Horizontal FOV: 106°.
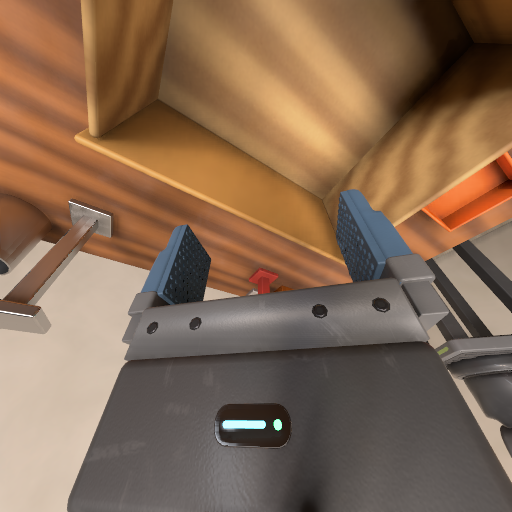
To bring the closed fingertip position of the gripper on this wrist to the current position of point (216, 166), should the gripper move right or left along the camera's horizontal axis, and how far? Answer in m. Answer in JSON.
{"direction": "left", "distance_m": 0.034}

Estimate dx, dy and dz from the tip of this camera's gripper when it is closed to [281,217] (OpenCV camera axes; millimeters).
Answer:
(13, -12, 12)

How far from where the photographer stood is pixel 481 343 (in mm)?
329

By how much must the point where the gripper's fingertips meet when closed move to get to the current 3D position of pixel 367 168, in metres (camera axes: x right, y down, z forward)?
(0.092, -0.060, 0.038)

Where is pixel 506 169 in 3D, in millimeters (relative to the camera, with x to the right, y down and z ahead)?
(247, -85, 188)

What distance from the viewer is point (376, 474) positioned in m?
0.037

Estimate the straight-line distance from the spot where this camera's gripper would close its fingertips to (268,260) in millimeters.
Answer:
187

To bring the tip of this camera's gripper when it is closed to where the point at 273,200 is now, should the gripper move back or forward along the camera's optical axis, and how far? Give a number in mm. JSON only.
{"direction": "forward", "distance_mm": 21}

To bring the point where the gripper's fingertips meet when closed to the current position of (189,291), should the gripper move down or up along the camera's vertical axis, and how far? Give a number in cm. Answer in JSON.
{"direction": "down", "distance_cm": 3.8}

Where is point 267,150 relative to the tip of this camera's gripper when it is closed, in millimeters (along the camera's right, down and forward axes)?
(5, -79, 43)

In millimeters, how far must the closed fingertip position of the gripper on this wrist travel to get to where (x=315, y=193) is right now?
109

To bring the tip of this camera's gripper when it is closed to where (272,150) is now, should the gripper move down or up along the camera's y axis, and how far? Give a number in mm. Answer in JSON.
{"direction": "up", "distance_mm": 79}

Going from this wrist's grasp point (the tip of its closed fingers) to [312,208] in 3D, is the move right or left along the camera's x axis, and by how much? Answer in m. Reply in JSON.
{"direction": "right", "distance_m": 0.049}

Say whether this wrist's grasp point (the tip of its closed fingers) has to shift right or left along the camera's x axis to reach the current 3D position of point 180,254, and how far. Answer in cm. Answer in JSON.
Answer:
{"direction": "left", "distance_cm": 5.0}

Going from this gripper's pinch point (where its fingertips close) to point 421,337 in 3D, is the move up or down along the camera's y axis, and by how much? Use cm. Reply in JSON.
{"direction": "down", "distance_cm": 3.8}

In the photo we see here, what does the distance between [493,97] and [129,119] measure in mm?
206

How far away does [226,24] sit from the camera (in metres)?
0.118

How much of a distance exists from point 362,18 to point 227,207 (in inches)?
5.59

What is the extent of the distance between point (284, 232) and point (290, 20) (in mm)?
129

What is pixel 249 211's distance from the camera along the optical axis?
124 mm
